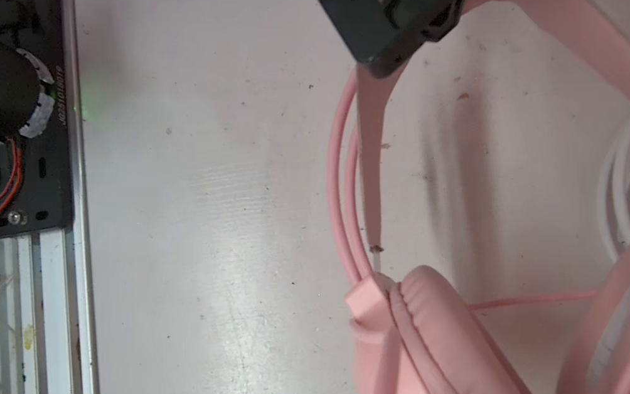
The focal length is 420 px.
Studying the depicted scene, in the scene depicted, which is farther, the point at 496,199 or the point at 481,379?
the point at 496,199

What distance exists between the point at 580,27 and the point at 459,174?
0.130 m

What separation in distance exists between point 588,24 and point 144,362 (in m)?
0.332

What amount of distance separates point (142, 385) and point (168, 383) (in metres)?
0.021

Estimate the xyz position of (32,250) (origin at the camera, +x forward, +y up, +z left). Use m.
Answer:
(0.359, -0.043, 0.224)

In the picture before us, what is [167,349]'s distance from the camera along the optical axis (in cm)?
31.5

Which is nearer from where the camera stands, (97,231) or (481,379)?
(481,379)

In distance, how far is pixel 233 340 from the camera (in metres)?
0.304

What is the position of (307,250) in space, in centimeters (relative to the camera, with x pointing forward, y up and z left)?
(30.3, -3.7, 0.5)

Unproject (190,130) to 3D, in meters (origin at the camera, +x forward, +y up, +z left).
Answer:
(0.343, 0.045, 0.094)

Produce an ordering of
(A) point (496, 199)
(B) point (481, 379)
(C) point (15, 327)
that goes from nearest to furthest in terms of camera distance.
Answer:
(B) point (481, 379)
(A) point (496, 199)
(C) point (15, 327)

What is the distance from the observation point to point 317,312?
0.293 metres

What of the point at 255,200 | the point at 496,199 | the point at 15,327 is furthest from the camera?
the point at 15,327

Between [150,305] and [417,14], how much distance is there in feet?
0.914

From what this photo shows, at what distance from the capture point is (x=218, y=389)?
0.300 meters

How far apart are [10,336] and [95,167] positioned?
0.140 meters

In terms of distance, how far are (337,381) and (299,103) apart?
0.190 meters

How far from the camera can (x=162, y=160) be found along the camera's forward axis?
344mm

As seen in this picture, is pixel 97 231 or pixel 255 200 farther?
pixel 97 231

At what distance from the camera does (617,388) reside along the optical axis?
0.386 feet

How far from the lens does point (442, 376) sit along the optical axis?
0.421 feet

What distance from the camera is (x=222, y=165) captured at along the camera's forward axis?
331 mm

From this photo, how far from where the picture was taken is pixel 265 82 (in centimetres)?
33.5
